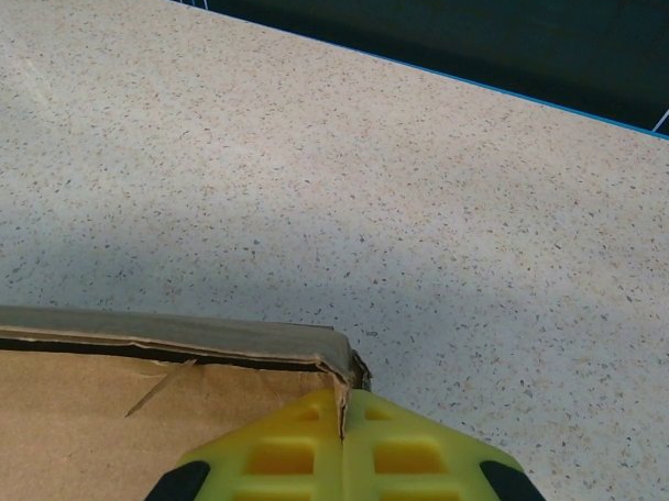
Of the point at (648, 258) and the point at (339, 87), the one sitting further away is the point at (339, 87).
The point at (166, 213) appears at a camera distance of 33cm.
Between the point at (479, 232) and the point at (482, 400), the one more in the foreground is the point at (482, 400).
Looking through the camera, the point at (275, 275) is about 30cm away.
The 3D distance between the point at (181, 277) and the point at (166, 213) comes to 6cm.
